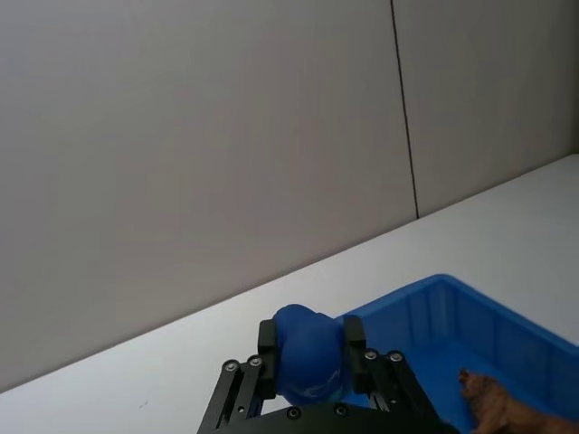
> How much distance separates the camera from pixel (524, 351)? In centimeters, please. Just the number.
28
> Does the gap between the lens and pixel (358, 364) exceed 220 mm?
no
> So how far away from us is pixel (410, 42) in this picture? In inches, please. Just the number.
22
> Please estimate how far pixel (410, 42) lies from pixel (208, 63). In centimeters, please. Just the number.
32
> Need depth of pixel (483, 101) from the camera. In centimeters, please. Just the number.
64
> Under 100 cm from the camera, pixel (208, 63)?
yes
